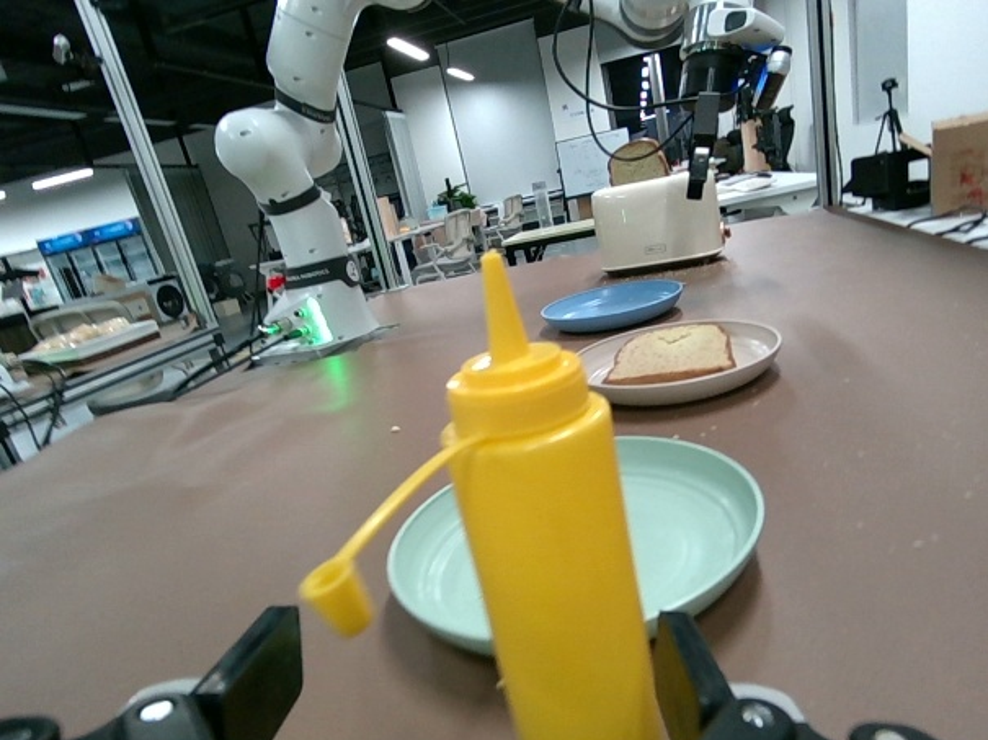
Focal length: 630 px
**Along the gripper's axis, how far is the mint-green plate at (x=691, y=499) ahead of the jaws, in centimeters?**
roughly 19.7 centimeters

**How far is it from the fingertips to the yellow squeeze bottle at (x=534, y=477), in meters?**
roughly 0.042 meters

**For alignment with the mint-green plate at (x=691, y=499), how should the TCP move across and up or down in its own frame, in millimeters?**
right: 107 millimeters and down: 23 millimeters

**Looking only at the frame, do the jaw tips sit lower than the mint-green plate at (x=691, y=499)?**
yes

